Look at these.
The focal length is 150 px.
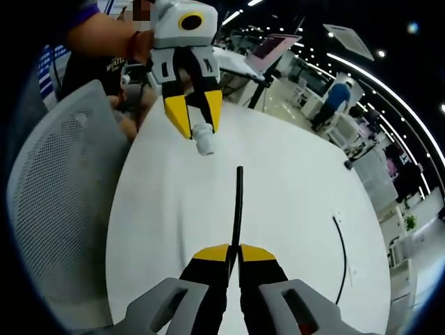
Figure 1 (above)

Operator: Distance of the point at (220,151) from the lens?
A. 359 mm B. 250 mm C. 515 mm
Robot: A. 359 mm
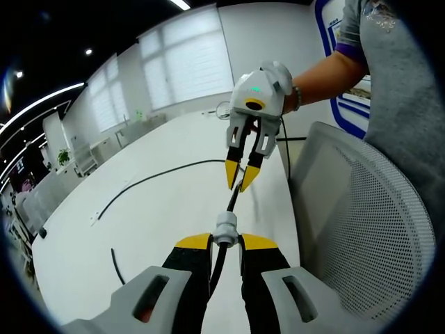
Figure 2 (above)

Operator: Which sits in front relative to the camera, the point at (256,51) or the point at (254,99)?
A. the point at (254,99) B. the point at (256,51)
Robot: A. the point at (254,99)
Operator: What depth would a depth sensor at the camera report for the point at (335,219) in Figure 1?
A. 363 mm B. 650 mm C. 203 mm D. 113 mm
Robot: A. 363 mm
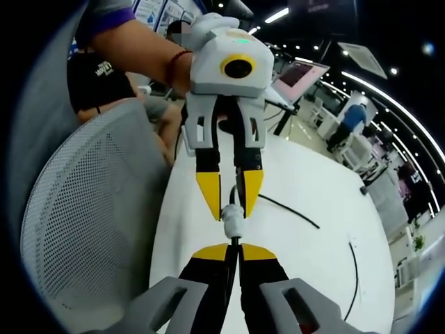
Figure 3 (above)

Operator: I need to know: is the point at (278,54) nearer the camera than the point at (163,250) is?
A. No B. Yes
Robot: A. No
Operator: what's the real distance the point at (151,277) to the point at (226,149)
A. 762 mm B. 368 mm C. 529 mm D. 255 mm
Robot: B. 368 mm
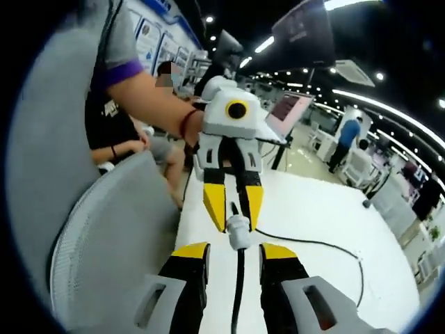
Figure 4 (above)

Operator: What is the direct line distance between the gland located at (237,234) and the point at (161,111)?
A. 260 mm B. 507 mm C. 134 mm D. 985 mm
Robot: A. 260 mm
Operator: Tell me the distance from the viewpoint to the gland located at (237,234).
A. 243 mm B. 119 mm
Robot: B. 119 mm
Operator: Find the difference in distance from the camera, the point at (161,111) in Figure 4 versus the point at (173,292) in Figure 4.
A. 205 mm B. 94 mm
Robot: A. 205 mm
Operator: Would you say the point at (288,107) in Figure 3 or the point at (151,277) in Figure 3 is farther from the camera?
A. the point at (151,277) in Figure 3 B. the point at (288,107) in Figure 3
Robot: B. the point at (288,107) in Figure 3
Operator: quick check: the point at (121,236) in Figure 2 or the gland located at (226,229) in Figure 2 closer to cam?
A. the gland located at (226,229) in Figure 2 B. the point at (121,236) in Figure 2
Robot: A. the gland located at (226,229) in Figure 2
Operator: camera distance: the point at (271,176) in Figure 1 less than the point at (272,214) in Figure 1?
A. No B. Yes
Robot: A. No
